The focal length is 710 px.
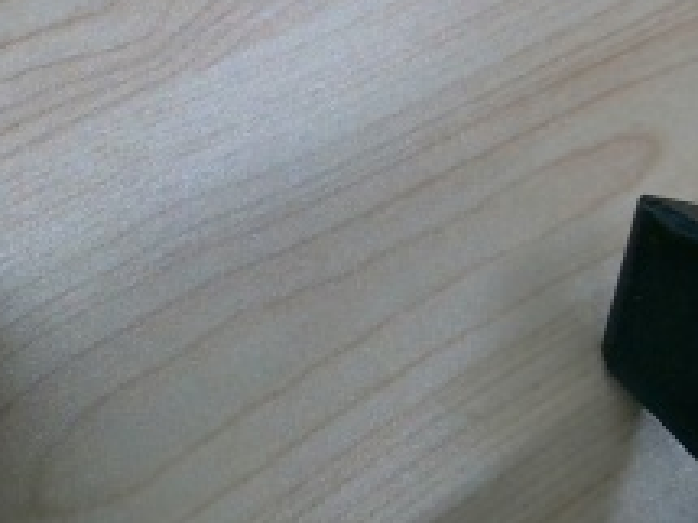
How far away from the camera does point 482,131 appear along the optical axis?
116mm

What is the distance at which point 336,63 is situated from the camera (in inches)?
4.58

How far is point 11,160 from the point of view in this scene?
0.329 ft

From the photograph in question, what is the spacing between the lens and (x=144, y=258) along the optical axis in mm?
99

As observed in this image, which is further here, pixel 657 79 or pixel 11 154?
pixel 657 79

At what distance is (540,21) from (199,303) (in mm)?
76

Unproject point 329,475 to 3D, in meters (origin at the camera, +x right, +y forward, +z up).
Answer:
(-0.003, 0.093, -0.028)

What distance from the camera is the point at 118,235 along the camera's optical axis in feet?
0.325

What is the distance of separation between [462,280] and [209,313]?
0.037m

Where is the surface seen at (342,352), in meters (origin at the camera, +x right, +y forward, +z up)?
(-0.001, 0.099, -0.013)

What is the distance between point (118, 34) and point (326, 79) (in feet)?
0.116

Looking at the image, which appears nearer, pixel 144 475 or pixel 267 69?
pixel 144 475

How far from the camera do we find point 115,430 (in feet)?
0.294

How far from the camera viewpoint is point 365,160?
0.111 meters

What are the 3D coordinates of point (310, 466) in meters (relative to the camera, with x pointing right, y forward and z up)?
(-0.005, 0.093, -0.027)

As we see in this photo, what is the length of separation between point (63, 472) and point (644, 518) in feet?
0.246

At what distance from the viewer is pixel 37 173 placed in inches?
3.95

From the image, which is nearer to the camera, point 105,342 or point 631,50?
point 105,342

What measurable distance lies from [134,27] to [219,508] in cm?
7.7

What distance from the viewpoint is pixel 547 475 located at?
0.098 metres

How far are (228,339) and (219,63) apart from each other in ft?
0.151
